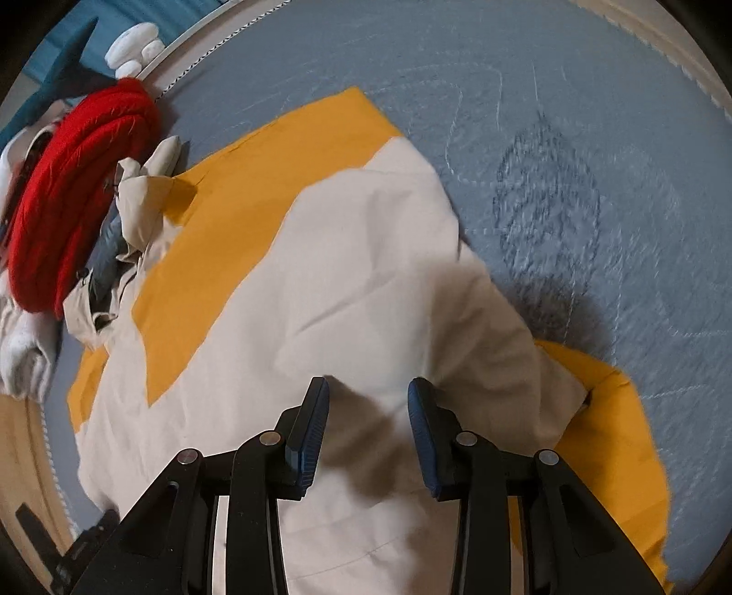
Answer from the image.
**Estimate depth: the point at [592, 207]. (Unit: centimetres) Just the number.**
12

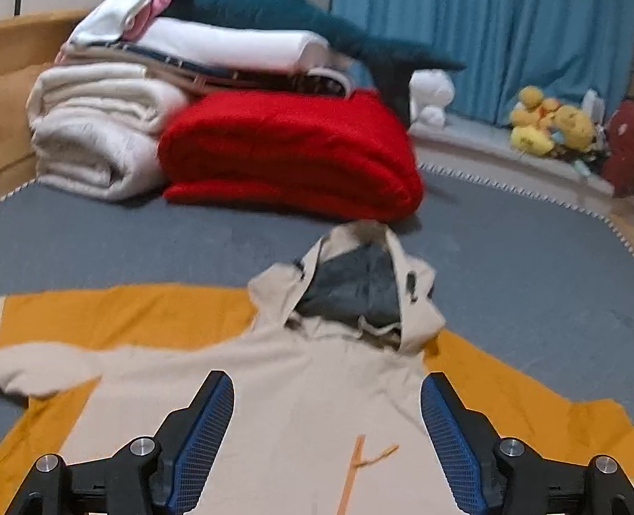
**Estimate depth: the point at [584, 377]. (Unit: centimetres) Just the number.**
39

